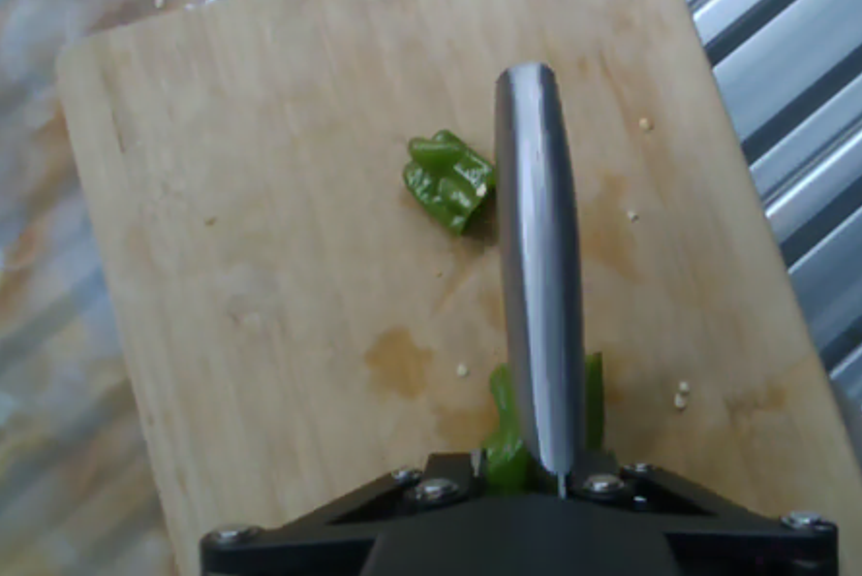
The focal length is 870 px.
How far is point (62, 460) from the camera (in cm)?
31.9
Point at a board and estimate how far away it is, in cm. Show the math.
Pixel: (308, 307)
Opposite edges: (138, 406), (768, 227)
Span in the image = √((768 − 138)² + (406 − 227)²) = 655 px
Real span ≈ 23.4 cm
Depth = focal length × real span / span in the image = 870 × 23.4 / 655 = 31.1 cm
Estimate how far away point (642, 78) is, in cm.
33.3
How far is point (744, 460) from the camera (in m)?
0.309
